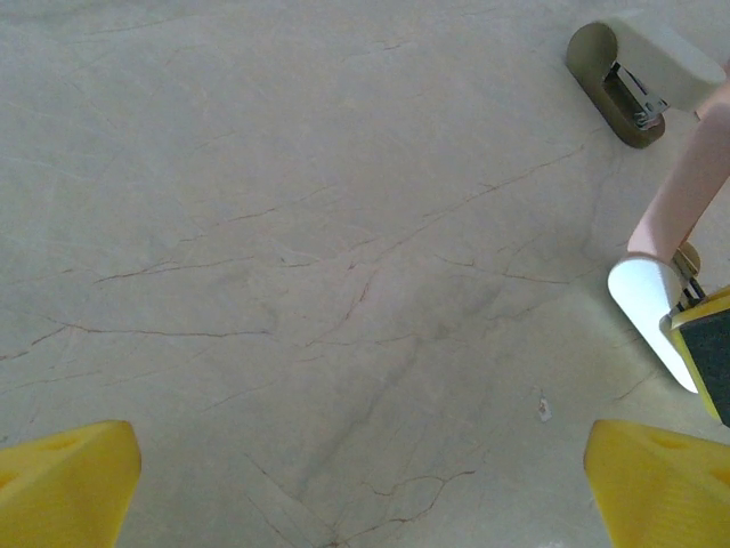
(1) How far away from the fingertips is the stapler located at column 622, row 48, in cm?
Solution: 22.2
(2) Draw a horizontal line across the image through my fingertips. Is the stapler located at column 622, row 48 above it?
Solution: yes
